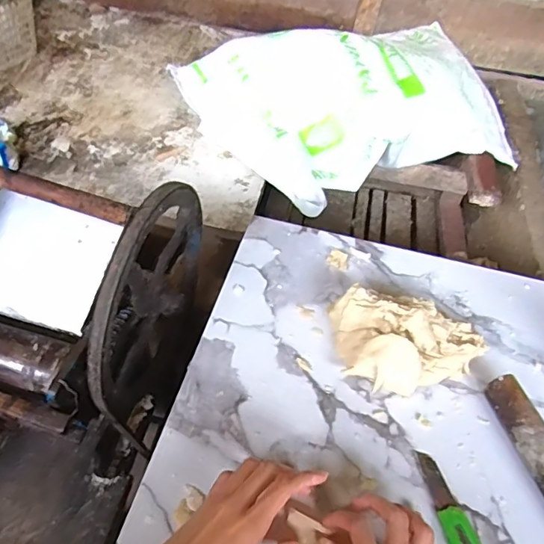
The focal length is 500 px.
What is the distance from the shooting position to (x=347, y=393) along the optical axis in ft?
1.647

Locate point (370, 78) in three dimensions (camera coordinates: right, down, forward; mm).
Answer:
(193, -381, 974)

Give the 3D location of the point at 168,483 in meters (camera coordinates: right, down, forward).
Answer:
(-0.090, 0.185, 0.433)

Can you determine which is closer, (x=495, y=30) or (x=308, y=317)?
(x=308, y=317)

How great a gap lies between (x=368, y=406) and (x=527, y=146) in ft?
3.224

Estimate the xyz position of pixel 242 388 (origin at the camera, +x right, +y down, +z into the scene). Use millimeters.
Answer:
(-30, 117, 496)

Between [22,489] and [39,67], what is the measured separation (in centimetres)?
100.5

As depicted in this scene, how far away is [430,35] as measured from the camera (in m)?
1.178

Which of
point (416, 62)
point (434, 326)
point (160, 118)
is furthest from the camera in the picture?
point (160, 118)

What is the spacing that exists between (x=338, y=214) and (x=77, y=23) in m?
0.896

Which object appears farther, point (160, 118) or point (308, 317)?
point (160, 118)

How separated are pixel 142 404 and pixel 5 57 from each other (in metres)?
0.961

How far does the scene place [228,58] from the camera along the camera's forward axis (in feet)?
3.312

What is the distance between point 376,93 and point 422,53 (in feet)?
0.569

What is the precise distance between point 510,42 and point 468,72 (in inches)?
20.06

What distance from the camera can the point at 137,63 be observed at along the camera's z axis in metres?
1.267

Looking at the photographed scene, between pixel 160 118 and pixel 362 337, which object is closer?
pixel 362 337

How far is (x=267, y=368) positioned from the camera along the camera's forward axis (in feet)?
1.687

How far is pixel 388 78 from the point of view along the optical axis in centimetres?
98.1

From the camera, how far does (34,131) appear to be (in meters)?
1.053

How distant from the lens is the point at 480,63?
1.484 m

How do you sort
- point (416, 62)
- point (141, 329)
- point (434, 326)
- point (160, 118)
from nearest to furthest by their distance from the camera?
point (434, 326)
point (141, 329)
point (416, 62)
point (160, 118)

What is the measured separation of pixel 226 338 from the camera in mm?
535
